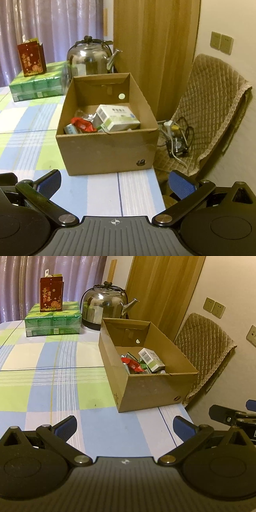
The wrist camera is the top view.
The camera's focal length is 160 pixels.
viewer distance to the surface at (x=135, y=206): 328 millimetres
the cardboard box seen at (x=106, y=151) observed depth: 345 millimetres
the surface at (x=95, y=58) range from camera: 693 millimetres
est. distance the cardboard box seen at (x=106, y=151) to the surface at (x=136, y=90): 246 millimetres
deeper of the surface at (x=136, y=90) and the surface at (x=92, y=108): the surface at (x=92, y=108)
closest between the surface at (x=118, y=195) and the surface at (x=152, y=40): the surface at (x=118, y=195)
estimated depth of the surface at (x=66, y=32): 1344 millimetres
